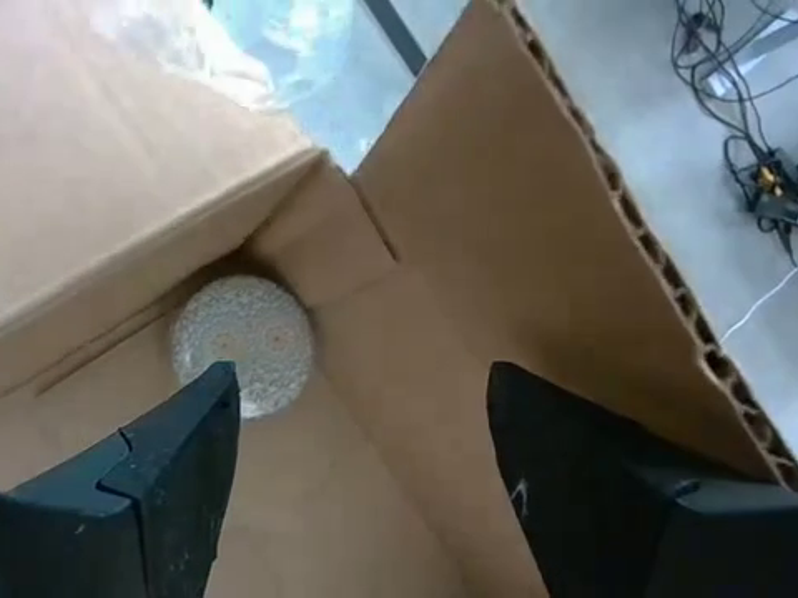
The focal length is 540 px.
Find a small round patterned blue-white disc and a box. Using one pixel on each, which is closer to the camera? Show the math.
Small round patterned blue-white disc: pixel (241, 324), depth ≈ 22.5 cm
Box: pixel (39, 185), depth ≈ 13.9 cm
Comparison: 13.9 < 22.5
Answer: box
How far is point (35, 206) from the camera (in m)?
0.138
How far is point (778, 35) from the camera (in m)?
1.875
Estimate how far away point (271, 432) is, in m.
0.270
